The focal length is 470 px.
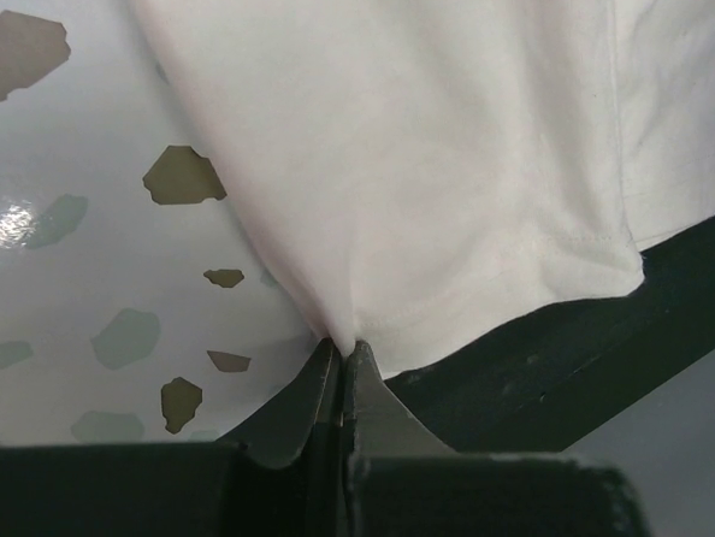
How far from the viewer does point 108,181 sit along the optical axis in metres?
0.108

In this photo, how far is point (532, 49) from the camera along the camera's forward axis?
126 millimetres

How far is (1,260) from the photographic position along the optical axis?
10.7cm

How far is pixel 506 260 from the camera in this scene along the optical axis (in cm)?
15.5

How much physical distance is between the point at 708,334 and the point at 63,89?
28.4cm

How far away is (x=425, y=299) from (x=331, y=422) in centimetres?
6.5

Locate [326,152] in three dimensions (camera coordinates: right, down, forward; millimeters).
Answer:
(-8, -30, 122)

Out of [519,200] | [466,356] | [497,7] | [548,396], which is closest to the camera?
[497,7]

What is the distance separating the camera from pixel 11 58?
0.092 meters

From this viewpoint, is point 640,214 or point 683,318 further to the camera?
point 683,318

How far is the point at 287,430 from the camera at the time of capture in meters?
0.079

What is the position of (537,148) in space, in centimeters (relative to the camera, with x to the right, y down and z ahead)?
(5.5, -3.6, 14.0)

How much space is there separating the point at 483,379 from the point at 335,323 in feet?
0.248

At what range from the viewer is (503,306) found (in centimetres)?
16.1

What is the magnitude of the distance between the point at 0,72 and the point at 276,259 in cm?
6.9

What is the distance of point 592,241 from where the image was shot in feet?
0.494

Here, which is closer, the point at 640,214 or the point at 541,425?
the point at 640,214

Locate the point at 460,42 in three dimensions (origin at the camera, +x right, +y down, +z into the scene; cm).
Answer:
(2.7, -5.8, 12.0)

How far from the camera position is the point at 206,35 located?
9.9cm

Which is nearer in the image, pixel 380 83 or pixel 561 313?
pixel 380 83

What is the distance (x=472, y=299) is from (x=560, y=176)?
0.157ft

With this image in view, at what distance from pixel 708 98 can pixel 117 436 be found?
0.737ft

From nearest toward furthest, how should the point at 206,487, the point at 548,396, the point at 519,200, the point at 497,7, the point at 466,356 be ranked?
the point at 206,487
the point at 497,7
the point at 519,200
the point at 466,356
the point at 548,396
